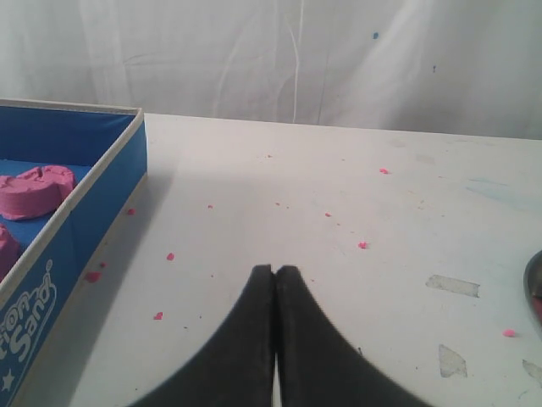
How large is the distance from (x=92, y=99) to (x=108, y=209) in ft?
1.509

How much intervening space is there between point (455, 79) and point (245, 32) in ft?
1.202

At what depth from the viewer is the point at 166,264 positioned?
387 millimetres

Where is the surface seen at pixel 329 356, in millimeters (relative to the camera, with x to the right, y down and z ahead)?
(10, 30, 73)

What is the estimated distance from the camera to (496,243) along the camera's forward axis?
1.522ft

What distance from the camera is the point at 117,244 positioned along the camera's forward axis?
1.329 ft

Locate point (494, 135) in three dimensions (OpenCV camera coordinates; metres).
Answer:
(0.416, -0.090, 0.777)

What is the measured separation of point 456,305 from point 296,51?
1.590 feet

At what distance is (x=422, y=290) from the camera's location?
388 millimetres

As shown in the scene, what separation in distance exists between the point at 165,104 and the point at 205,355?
0.748 meters

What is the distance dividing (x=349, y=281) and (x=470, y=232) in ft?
0.593

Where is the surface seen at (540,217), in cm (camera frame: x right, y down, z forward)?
(33.6, 4.1, 52.2)

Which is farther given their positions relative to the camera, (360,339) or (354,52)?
(354,52)

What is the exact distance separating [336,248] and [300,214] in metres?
0.067

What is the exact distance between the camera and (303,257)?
1.353ft

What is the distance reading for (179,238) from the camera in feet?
1.381

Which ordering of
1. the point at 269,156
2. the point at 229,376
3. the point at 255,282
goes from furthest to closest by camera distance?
the point at 269,156 → the point at 255,282 → the point at 229,376

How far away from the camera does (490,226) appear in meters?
0.494

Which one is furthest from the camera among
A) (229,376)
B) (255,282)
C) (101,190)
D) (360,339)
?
(101,190)

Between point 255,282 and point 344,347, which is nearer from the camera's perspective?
point 344,347

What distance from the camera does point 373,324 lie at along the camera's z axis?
34.7 cm

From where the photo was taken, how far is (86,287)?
1.166 ft

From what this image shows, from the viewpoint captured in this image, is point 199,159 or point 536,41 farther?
point 536,41
